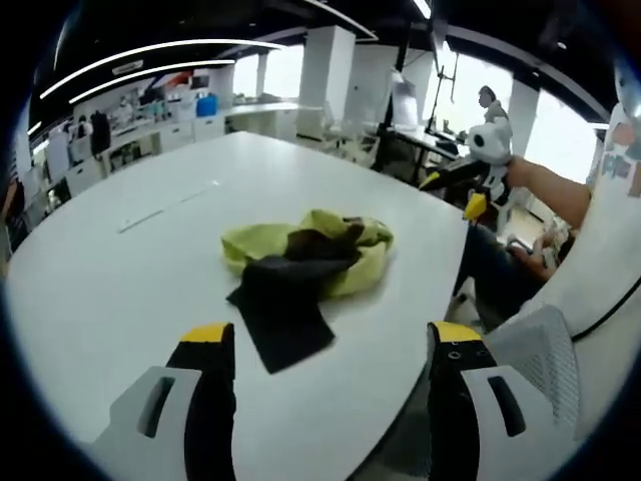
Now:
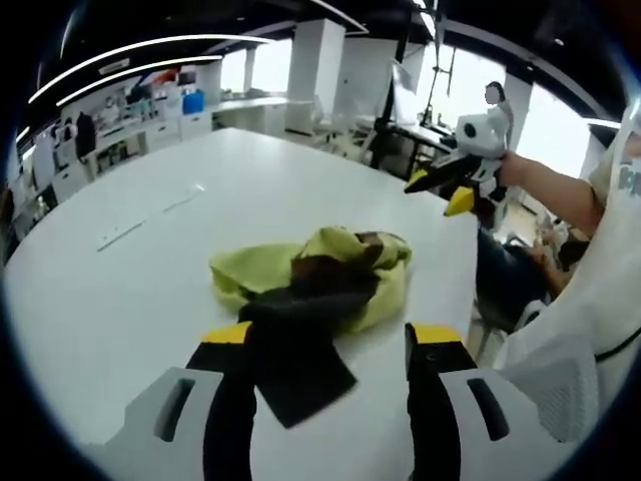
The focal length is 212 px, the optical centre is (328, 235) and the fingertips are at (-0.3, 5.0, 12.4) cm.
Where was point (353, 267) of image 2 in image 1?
[339, 244]
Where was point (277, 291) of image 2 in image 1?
[274, 257]
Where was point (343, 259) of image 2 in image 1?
[330, 236]
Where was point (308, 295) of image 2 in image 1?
[298, 259]
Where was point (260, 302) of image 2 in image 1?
[258, 263]
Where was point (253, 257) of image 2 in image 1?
[258, 232]
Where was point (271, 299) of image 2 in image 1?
[267, 261]
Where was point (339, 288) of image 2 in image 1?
[324, 257]
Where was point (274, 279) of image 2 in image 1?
[273, 248]
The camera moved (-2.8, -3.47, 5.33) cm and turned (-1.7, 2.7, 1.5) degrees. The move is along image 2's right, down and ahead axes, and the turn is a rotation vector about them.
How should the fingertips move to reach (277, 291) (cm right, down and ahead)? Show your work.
Match in image 1: (274, 257)
Lens distortion: small
Corrected for the turn = (274, 257) rotated by (1.7, -2.7, -1.5) degrees = (264, 252)
Parallax in y = 252 - 291 = -39 px
Pixels from centre = 252 - 235 = 17 px
Depth = (focal length × move down - pixels from centre × move ahead) / parallax = (212 × (-3.47) - 17 × 5.33) / (-39) = (-735.64 - 90.61) / (-39) = -826.25 / (-39) = 21.2 cm
Right of the camera ≈ -5.3 cm
Down from the camera ≈ 5.8 cm
From the fingertips = (right, down, depth) - fingertips = (-5.3, 5.8, 21.2) - (-0.3, 5.0, 12.4) = (-5.0, 0.8, 8.8) cm
Would the fingertips close on that exact spot? no
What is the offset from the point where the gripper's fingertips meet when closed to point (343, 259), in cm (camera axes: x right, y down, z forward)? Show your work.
Match in image 1: (330, 236)
Lens distortion: small
Corrected for the turn = (330, 236) rotated by (1.7, -2.7, -1.5) degrees = (320, 230)
Parallax in y = 230 - 259 = -29 px
Pixels from centre = 230 - 235 = -5 px
Depth = (focal length × move down - pixels from centre × move ahead) / parallax = (212 × (-3.47) - (-5) × 5.33) / (-29) = (-735.64 - (-26.65)) / (-29) = -708.99 / (-29) = 24.4 cm
Right of the camera = (x - centre x) × depth / focal length = (343 - 328) × 24.4 / 212 = 1.7 cm
Down from the camera = (y - centre y) × depth / focal length = (259 - 235) × 24.4 / 212 = 2.8 cm
From the fingertips = (right, down, depth) - fingertips = (1.7, 2.8, 24.4) - (-0.3, 5.0, 12.4) = (2.0, -2.2, 12.0) cm
Would the fingertips close on that exact spot? no
